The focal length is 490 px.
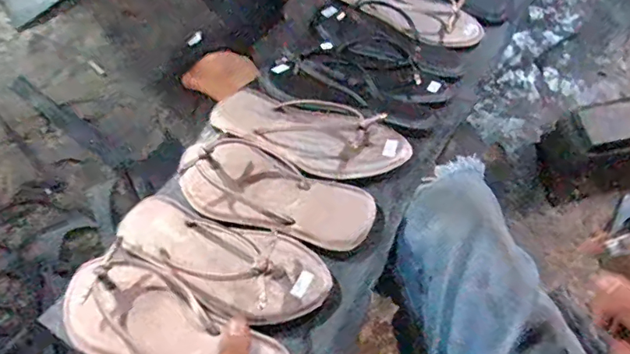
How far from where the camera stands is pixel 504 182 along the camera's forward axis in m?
0.662

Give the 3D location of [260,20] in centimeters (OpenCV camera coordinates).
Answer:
(-8.3, -23.9, 74.3)

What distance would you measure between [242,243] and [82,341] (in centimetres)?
16.0

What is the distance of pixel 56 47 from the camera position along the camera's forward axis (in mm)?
754

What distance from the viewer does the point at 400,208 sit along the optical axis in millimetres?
468

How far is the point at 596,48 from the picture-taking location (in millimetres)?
749

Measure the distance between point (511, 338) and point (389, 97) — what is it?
1.009 ft

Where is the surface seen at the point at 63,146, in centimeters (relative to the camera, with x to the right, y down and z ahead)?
(-36.1, -4.3, 69.9)

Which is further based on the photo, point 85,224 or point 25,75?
point 25,75

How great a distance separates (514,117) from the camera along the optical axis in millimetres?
707

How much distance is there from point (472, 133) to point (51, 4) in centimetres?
68.6

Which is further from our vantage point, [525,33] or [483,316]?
[525,33]

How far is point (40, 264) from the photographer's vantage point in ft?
2.116

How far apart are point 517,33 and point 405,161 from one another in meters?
0.408

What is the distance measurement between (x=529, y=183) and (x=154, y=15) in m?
0.618

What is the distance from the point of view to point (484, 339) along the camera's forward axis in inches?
16.46

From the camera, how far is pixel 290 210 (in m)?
0.478

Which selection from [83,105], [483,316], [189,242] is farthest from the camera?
[83,105]

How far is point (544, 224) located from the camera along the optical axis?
2.133 feet

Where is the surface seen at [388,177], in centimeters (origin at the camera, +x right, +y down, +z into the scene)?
(7.4, 0.0, 48.7)

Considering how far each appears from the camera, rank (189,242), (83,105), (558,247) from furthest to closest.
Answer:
(83,105), (558,247), (189,242)

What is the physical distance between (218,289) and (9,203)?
0.405 metres

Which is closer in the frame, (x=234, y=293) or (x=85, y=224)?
(x=234, y=293)
